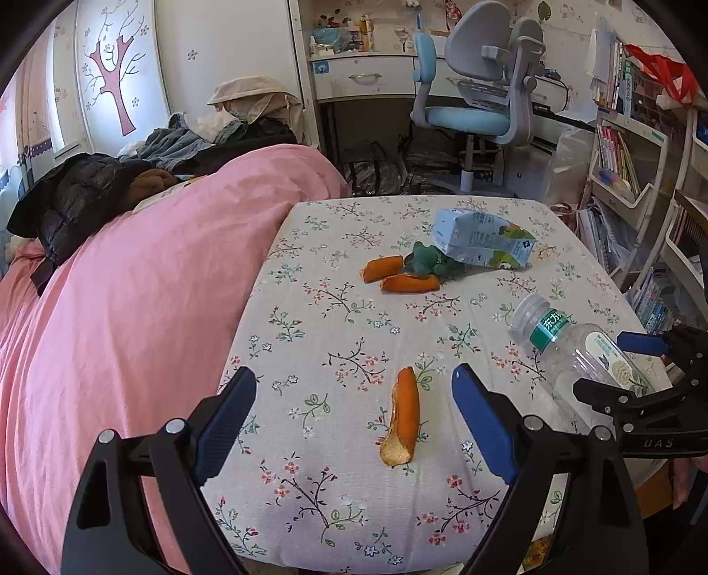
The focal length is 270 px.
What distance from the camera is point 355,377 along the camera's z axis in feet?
0.714

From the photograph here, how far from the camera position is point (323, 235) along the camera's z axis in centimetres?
37.7

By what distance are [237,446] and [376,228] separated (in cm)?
32.4

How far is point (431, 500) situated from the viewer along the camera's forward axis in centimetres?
13.7

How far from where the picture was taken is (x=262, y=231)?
0.369m

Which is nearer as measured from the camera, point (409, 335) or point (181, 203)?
point (409, 335)

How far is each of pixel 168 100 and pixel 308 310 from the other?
1.277m

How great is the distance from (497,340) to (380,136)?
1.559 metres

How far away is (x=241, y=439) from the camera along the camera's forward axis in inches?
6.98

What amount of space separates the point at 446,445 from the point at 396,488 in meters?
0.048

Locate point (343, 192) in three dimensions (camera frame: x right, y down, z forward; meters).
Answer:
(-0.029, -0.285, 0.704)

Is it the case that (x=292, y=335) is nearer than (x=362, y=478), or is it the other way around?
(x=362, y=478)

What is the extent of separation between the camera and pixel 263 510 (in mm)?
136

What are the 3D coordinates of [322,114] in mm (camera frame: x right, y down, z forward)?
(-138, -809, 1009)

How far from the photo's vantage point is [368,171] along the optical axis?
51.41 inches

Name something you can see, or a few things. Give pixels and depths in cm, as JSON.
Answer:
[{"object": "pink bedcover", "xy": [132, 288], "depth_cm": 25.1}, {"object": "crumpled dark green scrap", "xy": [427, 261], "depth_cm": 28.3}, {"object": "blue-grey desk chair", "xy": [482, 97], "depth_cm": 60.2}, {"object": "flattened light blue carton", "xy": [482, 239], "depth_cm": 27.1}, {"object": "long orange peel", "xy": [402, 418], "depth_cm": 17.2}, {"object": "bottle", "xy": [571, 345], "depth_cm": 15.8}]

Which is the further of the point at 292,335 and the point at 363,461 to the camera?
the point at 292,335

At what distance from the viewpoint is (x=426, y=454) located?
0.539ft
